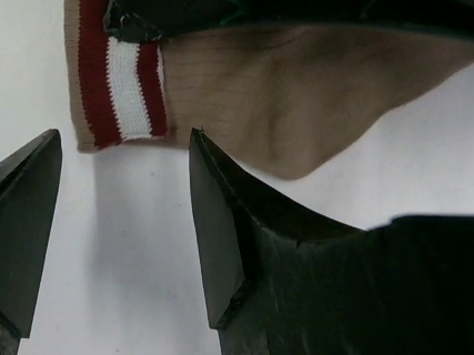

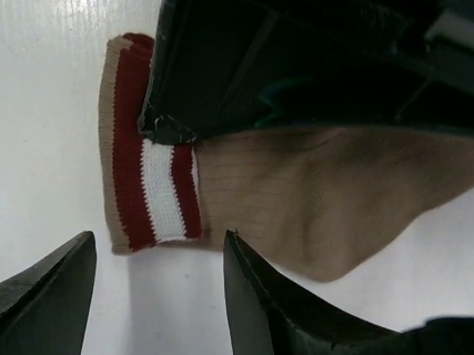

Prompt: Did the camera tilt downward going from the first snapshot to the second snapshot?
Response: no

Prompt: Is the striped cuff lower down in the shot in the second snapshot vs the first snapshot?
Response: yes

